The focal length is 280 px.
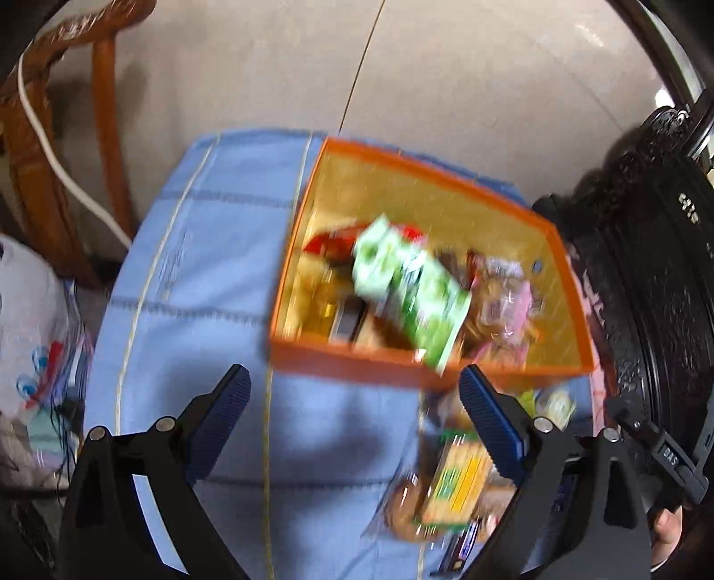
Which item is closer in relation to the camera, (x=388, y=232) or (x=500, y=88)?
(x=388, y=232)

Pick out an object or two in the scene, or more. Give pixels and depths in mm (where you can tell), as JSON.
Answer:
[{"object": "wooden chair", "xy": [110, 141]}, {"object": "plastic bag", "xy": [31, 357]}, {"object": "green packet", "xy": [411, 295], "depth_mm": 187}, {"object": "orange box", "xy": [357, 362], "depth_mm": 178}, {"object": "pink cookie packet", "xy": [504, 308], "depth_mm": 226}]

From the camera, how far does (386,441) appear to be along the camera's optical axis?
0.779 feet

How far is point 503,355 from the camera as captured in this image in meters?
0.246

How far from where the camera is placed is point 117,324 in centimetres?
20.9

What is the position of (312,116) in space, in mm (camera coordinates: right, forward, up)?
(-63, 353, 269)

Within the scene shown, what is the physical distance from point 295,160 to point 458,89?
0.269 m

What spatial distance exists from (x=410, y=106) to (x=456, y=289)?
0.993ft

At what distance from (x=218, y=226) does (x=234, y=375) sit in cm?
25.5

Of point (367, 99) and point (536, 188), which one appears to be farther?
point (536, 188)

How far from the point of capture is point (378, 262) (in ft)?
0.630

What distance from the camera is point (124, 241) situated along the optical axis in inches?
11.58

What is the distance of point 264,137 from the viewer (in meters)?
0.372

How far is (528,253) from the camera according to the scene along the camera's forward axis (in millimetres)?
349

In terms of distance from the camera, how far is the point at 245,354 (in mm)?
240

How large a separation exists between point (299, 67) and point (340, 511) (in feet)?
1.692

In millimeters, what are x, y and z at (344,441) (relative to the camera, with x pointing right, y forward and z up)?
(-8, 228, -137)
